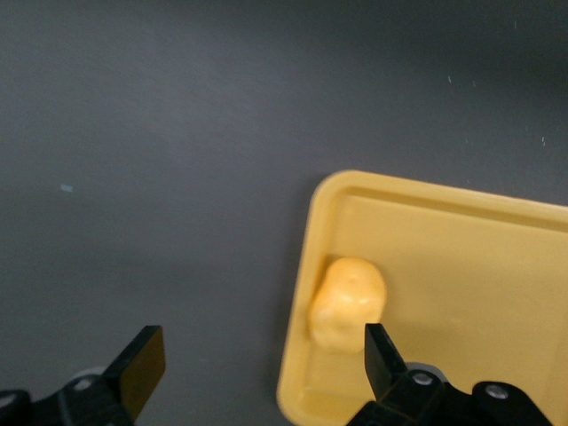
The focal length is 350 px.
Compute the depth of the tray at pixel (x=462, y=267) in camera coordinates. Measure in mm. 342 millimeters
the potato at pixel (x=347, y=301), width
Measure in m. 0.06 meters
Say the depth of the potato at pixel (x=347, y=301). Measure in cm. 31 centimeters
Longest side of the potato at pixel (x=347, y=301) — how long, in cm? 9 centimeters
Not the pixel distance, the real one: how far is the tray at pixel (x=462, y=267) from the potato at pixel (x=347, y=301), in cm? 13 centimeters
